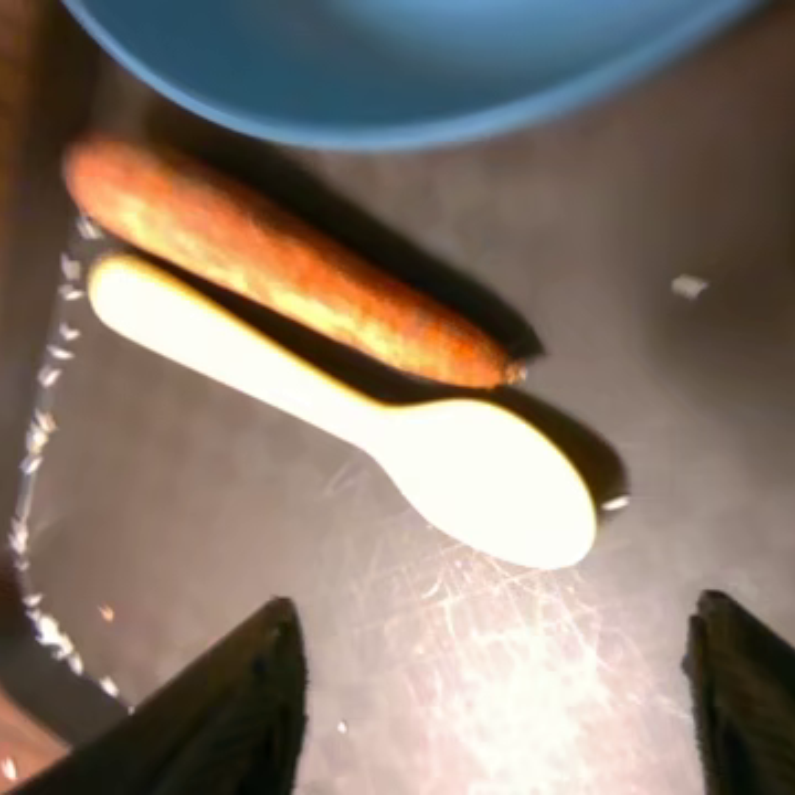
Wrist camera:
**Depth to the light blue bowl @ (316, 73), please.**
6.3 inches

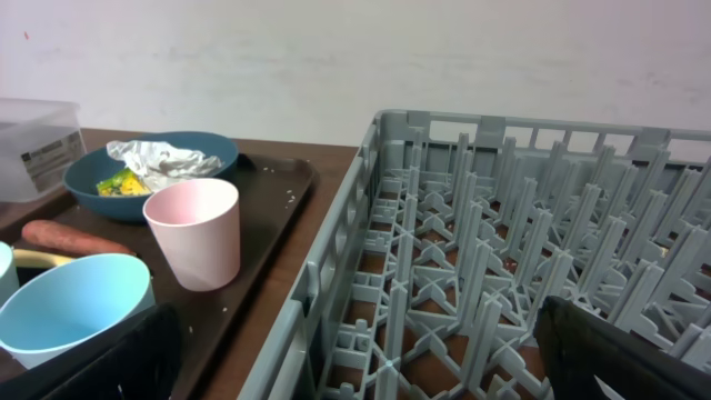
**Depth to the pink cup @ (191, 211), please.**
13.2 inches

